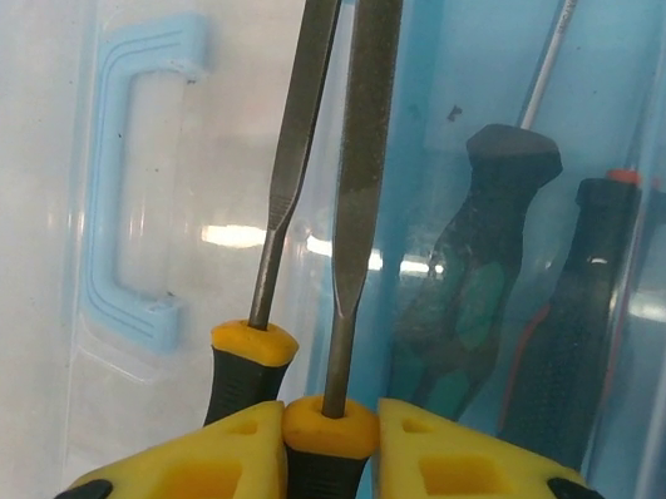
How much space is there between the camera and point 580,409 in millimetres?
143

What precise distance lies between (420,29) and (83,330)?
0.19m

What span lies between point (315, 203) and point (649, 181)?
10.5 centimetres

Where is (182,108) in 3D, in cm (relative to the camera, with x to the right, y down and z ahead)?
(-6.0, -5.6, 19.5)

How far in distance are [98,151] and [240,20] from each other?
0.08 m

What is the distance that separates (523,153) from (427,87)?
0.04 m

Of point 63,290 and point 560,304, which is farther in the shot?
point 63,290

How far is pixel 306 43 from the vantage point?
0.298 ft

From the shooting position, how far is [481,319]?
0.498 ft

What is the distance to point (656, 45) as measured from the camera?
0.14 meters

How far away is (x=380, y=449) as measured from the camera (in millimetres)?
79

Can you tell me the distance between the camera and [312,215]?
7.11 inches

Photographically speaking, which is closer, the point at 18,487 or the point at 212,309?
the point at 212,309

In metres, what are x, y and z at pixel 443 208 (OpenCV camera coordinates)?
(0.037, -0.014, 0.164)

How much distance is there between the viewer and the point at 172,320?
204 mm

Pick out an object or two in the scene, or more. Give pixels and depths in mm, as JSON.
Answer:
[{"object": "flat file", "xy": [365, 123], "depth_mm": 88}]

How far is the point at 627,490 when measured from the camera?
0.491 feet

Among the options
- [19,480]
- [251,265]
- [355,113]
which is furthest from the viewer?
[19,480]
